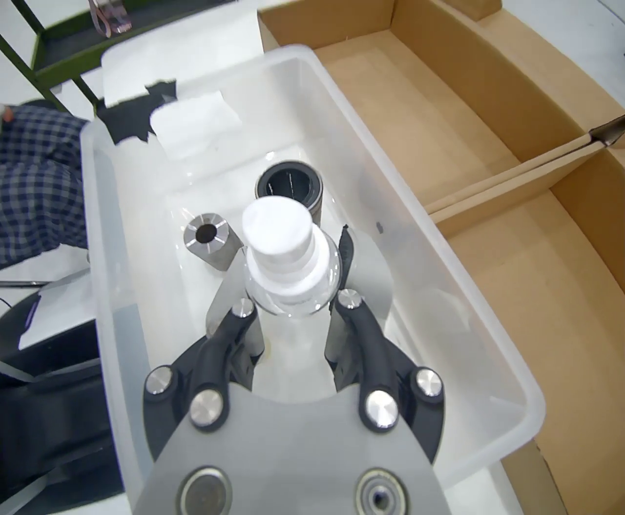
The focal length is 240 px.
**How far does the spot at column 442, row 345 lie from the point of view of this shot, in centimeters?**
Somewhere near 15.8 centimeters.

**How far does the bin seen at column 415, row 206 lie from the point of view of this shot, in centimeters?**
Somewhere near 13.5 centimeters.

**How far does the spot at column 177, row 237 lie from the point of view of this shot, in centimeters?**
Somewhere near 24.6 centimeters.

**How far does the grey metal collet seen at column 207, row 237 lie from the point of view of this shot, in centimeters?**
Somewhere near 19.7 centimeters.

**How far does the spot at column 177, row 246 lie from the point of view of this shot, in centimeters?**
Somewhere near 24.3 centimeters.

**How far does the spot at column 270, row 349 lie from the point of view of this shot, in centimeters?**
Somewhere near 20.7 centimeters.

